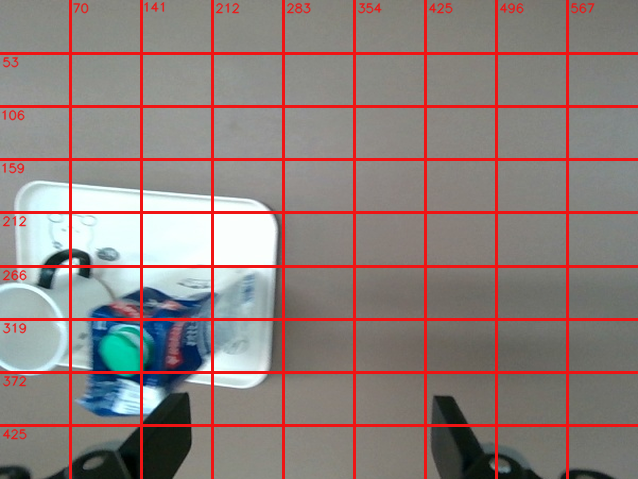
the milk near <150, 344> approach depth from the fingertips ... 5 in
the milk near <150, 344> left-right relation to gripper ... left
